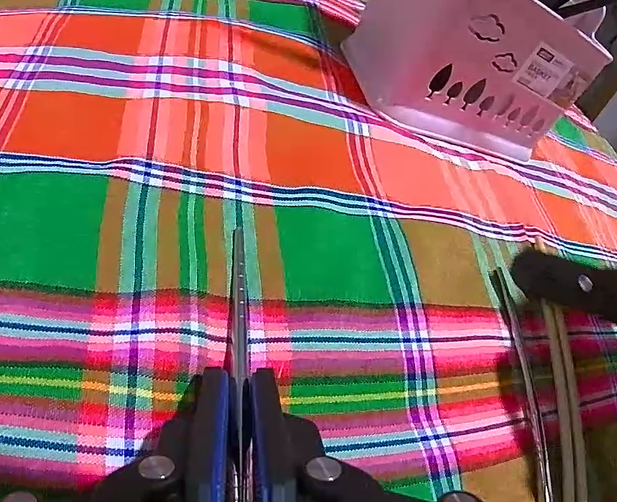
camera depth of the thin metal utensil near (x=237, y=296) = 14.3cm
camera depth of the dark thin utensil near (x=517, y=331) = 18.5cm
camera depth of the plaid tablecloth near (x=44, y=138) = 14.6cm
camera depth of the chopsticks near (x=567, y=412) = 16.8cm
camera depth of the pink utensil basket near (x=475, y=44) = 21.6cm
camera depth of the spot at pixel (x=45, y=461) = 8.7cm
